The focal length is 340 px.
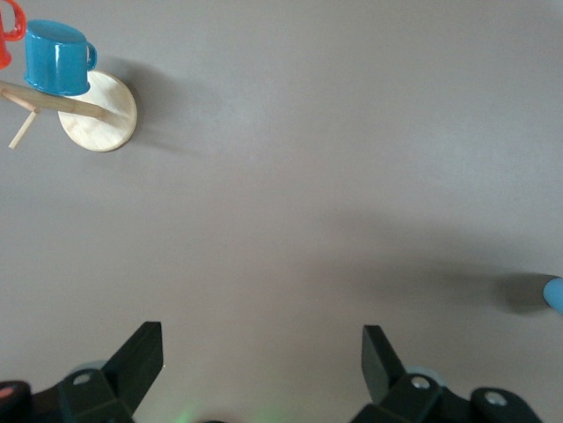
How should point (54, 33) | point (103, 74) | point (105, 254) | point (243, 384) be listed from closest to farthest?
point (54, 33)
point (103, 74)
point (105, 254)
point (243, 384)

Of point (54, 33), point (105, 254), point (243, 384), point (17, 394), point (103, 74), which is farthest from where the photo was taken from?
point (243, 384)

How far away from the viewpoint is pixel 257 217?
23.91 inches

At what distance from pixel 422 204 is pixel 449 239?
83 millimetres

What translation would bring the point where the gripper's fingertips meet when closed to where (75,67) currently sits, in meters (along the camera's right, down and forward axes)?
(-0.262, -0.255, 0.276)

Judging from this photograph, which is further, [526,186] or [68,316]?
[68,316]

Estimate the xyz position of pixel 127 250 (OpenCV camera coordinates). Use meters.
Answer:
(-0.288, 0.065, 0.623)

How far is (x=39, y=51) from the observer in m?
0.412

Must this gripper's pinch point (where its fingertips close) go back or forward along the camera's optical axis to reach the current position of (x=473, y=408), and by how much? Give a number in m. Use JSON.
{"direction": "back", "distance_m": 0.068}

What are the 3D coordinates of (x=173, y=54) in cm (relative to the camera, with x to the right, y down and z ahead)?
(-18.3, -26.7, 56.1)

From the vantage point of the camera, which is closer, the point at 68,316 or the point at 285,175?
the point at 285,175

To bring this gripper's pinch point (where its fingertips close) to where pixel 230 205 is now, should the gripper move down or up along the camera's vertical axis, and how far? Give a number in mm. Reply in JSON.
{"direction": "up", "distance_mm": 79}

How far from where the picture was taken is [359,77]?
22.14 inches

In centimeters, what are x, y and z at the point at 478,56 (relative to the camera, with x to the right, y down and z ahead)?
(31.9, -25.9, 55.3)

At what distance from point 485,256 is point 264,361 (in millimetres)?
456

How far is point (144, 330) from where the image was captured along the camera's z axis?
5.48 inches

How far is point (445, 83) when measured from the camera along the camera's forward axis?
1.842 ft

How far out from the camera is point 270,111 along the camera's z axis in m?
0.575

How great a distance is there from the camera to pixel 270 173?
59.3 centimetres

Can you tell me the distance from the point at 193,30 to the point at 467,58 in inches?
17.80

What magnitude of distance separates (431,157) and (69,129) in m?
0.623

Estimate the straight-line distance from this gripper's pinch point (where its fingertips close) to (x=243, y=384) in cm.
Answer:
57.6

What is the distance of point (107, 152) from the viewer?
593 mm

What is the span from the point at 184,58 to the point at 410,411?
0.600 m

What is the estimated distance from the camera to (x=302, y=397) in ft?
2.200

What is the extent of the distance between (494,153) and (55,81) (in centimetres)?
67.4

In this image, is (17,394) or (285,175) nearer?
(17,394)
